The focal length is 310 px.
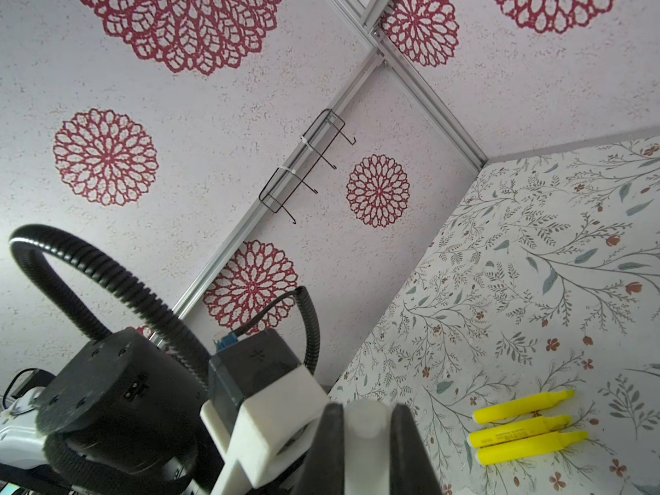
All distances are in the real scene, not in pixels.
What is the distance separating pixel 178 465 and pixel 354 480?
0.15m

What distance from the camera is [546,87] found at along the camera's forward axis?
1.667ft

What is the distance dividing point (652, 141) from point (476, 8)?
335mm

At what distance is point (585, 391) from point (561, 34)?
0.47 m

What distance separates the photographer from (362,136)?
0.75 metres

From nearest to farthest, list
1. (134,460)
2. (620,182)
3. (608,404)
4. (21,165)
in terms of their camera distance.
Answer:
(134,460) < (608,404) < (620,182) < (21,165)

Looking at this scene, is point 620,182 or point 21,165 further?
point 21,165

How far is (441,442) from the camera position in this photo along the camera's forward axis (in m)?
0.41

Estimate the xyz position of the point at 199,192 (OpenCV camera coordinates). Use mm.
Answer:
(-273, -110, 703)

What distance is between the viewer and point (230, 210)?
719 mm

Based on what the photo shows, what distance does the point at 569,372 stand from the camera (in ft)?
1.04

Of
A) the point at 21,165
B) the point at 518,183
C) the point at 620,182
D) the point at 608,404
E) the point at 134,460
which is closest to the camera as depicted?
the point at 134,460

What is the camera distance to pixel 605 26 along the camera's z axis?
14.81 inches

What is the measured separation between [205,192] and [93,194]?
0.20 meters

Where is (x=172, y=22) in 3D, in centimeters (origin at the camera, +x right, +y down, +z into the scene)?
(-30.3, -41.1, 64.9)

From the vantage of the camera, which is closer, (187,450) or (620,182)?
(187,450)

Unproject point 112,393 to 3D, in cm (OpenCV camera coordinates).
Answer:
(-10.3, 6.6, 16.3)

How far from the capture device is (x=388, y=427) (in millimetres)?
82

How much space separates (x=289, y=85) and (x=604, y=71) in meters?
0.59

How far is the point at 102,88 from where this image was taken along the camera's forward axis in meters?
0.65

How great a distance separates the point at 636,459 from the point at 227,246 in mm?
694

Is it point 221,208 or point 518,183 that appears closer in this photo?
point 518,183

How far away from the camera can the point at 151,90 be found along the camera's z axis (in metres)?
0.66
